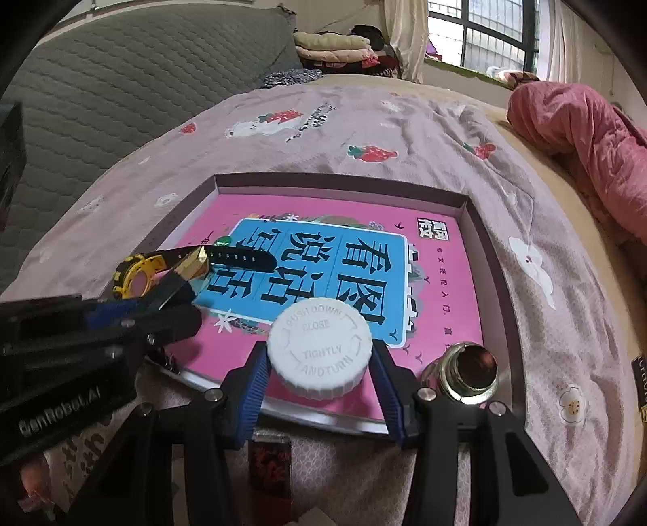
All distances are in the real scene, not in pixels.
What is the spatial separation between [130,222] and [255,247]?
21.3cm

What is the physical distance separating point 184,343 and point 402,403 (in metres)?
0.149

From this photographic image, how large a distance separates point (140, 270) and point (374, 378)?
19.1cm

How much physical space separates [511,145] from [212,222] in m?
0.730

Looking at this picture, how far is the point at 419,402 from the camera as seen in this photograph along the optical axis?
0.071 meters

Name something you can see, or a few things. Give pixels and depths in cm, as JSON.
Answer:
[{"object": "box", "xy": [344, 178], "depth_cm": 24.4}, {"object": "white cap", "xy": [320, 348], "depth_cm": 10.7}, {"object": "watch", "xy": [136, 275], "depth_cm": 16.0}]

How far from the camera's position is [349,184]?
246mm

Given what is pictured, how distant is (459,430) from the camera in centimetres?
6.1

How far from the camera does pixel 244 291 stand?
0.182 m

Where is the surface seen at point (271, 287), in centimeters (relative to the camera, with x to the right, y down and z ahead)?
(-3.7, 0.3, 18.3)

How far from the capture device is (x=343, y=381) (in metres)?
0.097

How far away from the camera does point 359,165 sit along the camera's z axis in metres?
0.302

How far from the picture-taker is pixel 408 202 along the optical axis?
241 millimetres

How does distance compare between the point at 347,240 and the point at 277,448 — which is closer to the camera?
the point at 277,448

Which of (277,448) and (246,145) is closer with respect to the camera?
(277,448)

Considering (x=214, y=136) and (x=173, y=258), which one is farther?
(x=214, y=136)

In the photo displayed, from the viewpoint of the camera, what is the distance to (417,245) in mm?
208

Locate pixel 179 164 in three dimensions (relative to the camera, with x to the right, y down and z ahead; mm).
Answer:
(-249, -209, 348)
